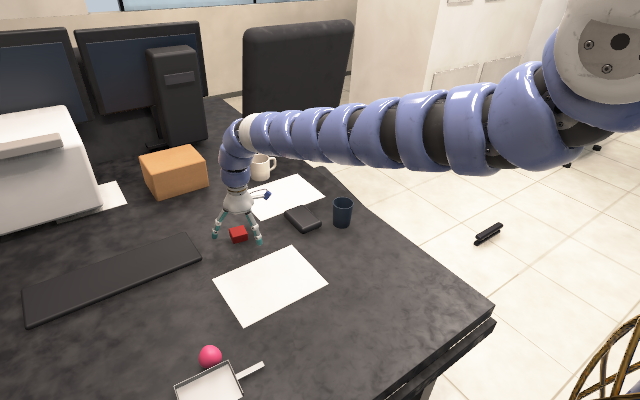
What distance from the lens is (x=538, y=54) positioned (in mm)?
3774

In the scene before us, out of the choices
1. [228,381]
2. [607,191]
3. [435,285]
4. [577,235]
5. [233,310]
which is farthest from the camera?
[607,191]

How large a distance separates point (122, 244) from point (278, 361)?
0.651m

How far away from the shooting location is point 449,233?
253.1 centimetres

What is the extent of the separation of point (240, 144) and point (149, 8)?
11.112 ft

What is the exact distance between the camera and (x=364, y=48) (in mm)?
3219

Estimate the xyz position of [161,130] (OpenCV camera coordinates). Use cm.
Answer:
(-70.6, -30.9, 169.0)

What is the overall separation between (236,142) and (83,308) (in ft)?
1.960

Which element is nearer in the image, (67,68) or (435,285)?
(435,285)

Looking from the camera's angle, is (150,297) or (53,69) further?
(53,69)

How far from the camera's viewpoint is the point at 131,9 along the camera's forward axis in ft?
11.358

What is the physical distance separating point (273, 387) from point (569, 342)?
1713 mm

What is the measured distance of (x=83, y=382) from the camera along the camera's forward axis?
833 millimetres

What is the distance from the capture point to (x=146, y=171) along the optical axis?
1362 mm

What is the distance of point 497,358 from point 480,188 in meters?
1.542

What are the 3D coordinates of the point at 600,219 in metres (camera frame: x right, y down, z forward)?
(2.018, 0.140, 2.731)

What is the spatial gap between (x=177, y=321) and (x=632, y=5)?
1020 mm

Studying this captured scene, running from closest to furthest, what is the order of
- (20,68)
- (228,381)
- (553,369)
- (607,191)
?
1. (228,381)
2. (20,68)
3. (553,369)
4. (607,191)

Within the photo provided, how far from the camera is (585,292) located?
7.052ft

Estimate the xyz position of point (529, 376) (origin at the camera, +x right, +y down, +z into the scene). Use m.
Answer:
(0.949, 0.799, 1.719)

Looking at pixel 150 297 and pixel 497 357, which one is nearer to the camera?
pixel 150 297

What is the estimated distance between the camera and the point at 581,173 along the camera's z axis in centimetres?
327.1

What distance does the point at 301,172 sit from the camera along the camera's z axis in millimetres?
1598
